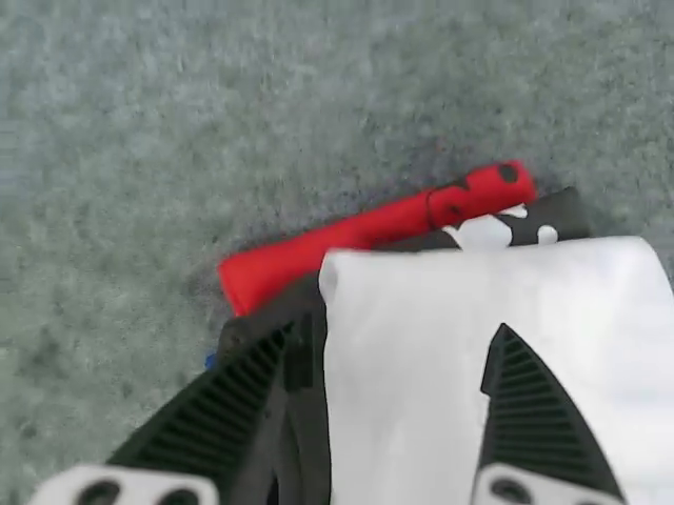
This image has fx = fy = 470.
Tell me how far into the scene the point at column 212, row 103 sits, measured from the camera.
Answer: It's about 22.3 cm away.
Depth of the point at column 252, row 258 from the viewer?
Answer: 19.4 cm, roughly.
Compute the norm of the vector from the point at column 464, row 29 to the point at column 17, row 304.
Answer: Just about 24.5 cm.
i need the depth for the point at column 464, row 29
Answer: Its depth is about 24.3 cm.
From where this photo was taken, how far away is the point at column 198, row 360?
Answer: It's roughly 20.7 cm from the lens.
Could you check if the point at column 17, row 304 is closer to the camera than 46 cm? Reply YES or NO.
Answer: YES
Compute the depth of the point at column 154, row 322 in camera coordinates.
Answer: Estimated at 20.7 cm.
Can you estimate how far the point at column 252, row 258 is from the point at column 154, row 322?
Answer: Around 5.5 cm.
